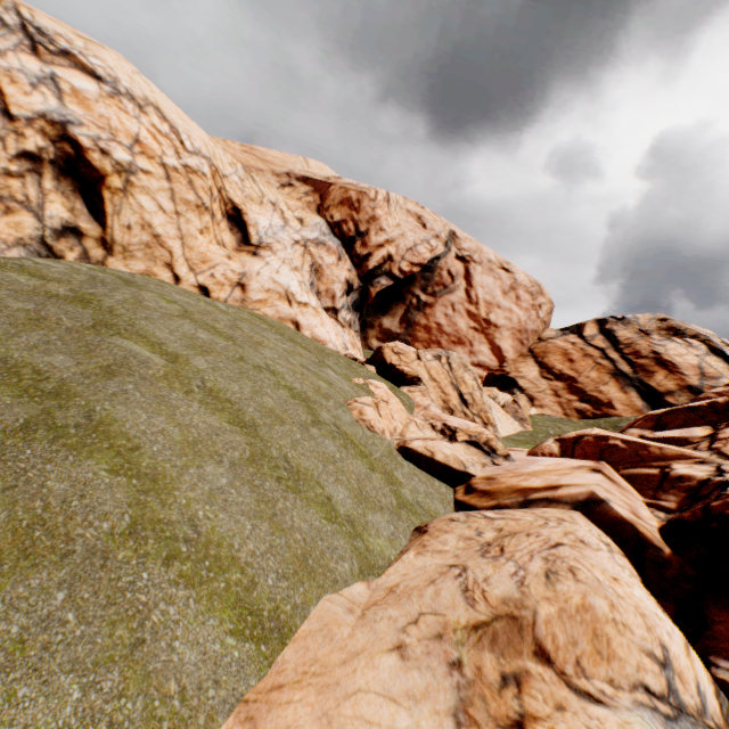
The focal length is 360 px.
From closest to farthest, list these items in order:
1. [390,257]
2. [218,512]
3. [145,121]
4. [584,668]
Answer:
[584,668] → [218,512] → [145,121] → [390,257]

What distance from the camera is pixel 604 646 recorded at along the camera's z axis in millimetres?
5238

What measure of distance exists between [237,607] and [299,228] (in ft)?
91.8

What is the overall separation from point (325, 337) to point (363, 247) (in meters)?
9.98

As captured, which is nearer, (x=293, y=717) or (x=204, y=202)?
(x=293, y=717)

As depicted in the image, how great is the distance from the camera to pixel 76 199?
52.7 ft

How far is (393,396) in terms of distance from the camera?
18.9m

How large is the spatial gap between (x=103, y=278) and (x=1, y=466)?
1082cm

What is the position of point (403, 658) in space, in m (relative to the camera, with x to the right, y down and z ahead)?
(0.56, 4.23, 5.24)

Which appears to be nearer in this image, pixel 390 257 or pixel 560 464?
pixel 560 464

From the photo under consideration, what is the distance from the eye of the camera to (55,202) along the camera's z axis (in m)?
15.4

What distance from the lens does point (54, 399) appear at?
771cm

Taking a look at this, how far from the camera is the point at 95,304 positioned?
1183 cm

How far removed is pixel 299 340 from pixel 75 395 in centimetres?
1294

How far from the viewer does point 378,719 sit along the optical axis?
458 cm

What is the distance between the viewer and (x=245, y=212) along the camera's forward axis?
24.8 meters

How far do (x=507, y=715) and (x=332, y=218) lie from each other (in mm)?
32127

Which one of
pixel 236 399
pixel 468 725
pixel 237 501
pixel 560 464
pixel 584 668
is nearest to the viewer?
pixel 468 725

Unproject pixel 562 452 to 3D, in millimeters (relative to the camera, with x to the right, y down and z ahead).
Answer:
(8785, 3924, 16203)

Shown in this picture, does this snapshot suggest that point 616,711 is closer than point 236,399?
Yes

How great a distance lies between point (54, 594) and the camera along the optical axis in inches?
190

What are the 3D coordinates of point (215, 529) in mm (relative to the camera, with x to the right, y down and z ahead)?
(-2694, 2983, 6605)

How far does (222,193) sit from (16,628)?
24028mm
